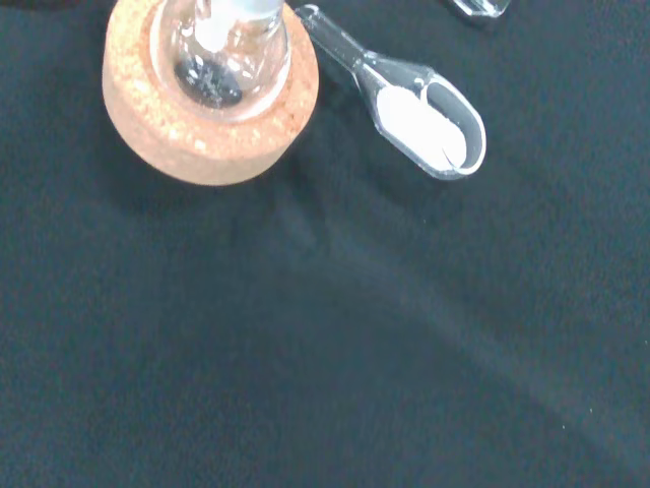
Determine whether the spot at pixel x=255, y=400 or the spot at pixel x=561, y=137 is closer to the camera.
the spot at pixel x=255, y=400
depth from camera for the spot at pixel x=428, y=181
29.0 centimetres
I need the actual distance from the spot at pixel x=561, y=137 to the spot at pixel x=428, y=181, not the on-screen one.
9.2 centimetres
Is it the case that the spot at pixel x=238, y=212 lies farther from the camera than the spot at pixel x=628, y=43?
no
